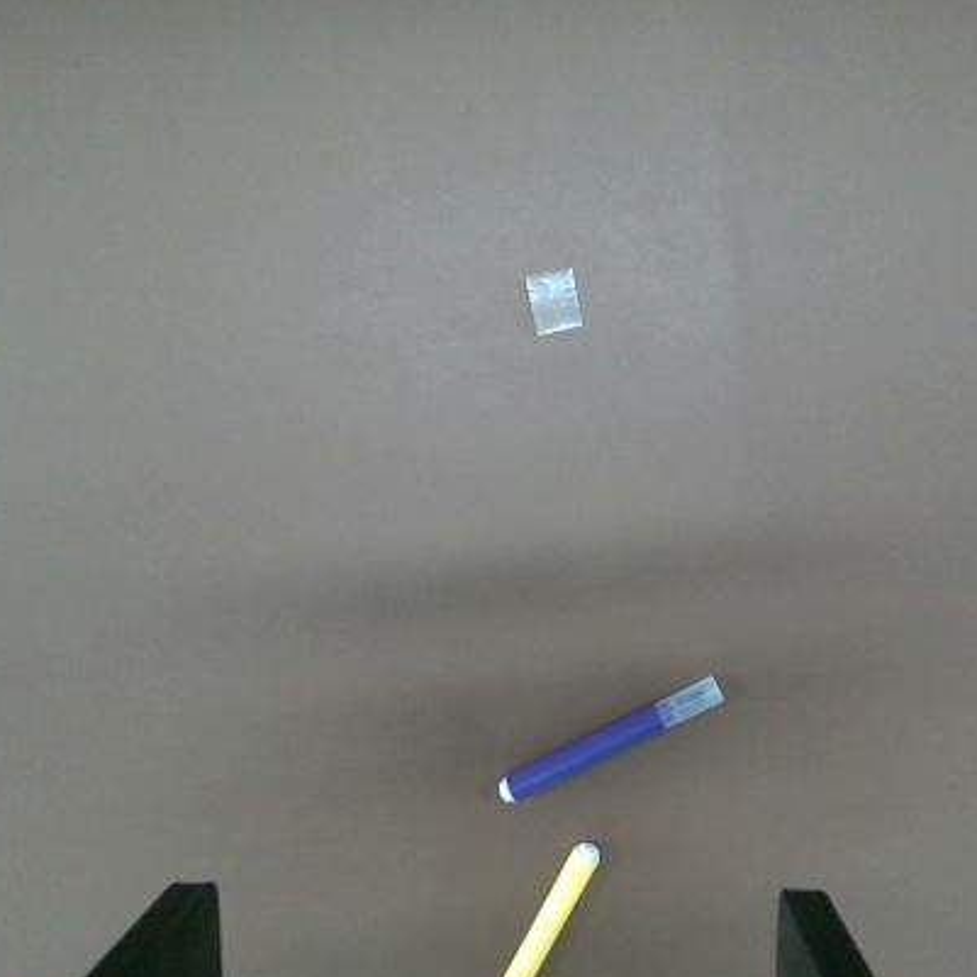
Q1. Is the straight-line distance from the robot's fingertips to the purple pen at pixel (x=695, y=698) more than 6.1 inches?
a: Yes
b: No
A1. a

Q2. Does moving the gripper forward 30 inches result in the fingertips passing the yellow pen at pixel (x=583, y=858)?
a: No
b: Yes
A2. b

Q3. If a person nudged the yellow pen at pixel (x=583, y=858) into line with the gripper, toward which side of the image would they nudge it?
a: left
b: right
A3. a

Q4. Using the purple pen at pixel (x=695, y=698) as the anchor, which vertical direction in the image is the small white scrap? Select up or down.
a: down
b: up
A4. b

